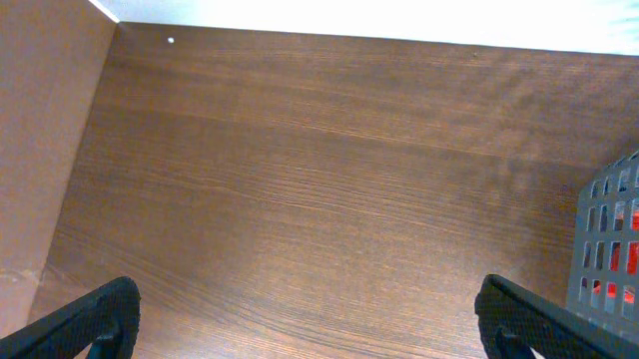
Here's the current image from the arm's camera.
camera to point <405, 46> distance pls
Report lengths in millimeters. 450
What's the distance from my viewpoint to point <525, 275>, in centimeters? 37.5
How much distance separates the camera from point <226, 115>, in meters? 0.478
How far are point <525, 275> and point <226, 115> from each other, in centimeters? 44.4
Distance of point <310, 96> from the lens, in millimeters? 461
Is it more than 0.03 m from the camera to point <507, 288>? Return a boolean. True
